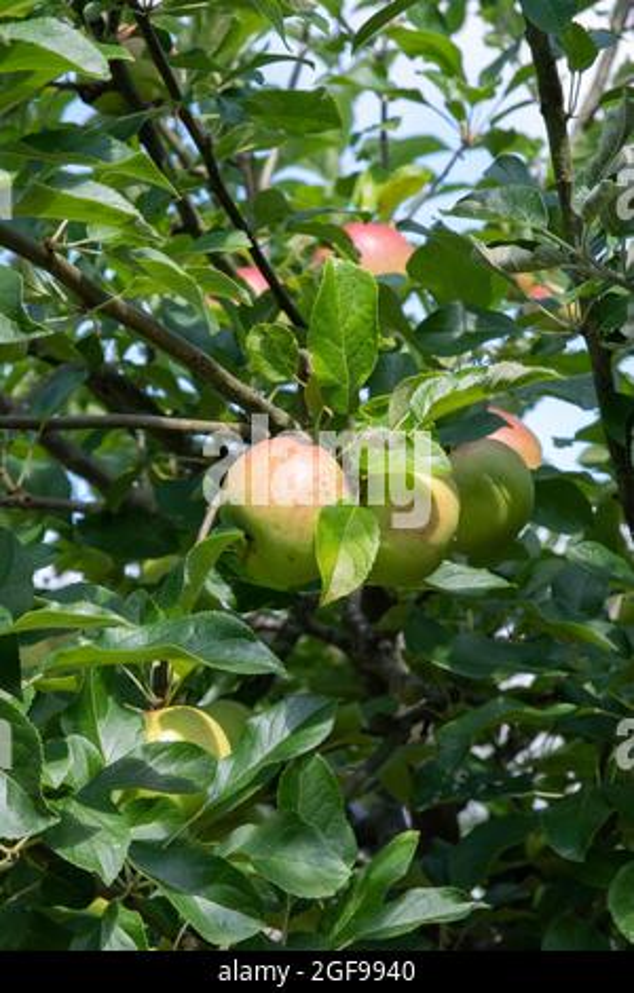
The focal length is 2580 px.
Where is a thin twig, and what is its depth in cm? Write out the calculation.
Location: (554, 123)
Edge pixels: (533, 24), (573, 244)
Size in pixels = √((573 - 533)² + (244 - 24)²) = 224 px
True size ≈ 10.8 cm
Distance from the camera = focal length × true size / size in pixels = 2580 × 10.8 / 224 = 124.4 cm
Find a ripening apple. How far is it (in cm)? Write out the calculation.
Location: (282, 508)
Edge pixels: (271, 588), (290, 436)
Size in pixels = √((290 - 271)² + (588 - 436)²) = 153 px
True size ≈ 7.1 cm
Distance from the camera = focal length × true size / size in pixels = 2580 × 7.1 / 153 = 119.7 cm
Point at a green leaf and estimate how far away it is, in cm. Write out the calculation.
Location: (174, 645)
Edge pixels: (51, 656), (265, 645)
Size in pixels = √((265 - 51)² + (656 - 645)²) = 214 px
True size ≈ 9.3 cm
Distance from the camera = focal length × true size / size in pixels = 2580 × 9.3 / 214 = 112.1 cm
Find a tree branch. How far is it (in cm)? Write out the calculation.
Location: (214, 167)
Edge pixels: (138, 11), (299, 324)
Size in pixels = √((299 - 138)² + (324 - 11)²) = 352 px
True size ≈ 20.2 cm
Distance from the camera = focal length × true size / size in pixels = 2580 × 20.2 / 352 = 148.1 cm
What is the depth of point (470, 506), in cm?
131.3
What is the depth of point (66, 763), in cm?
113.8
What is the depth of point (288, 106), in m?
1.513
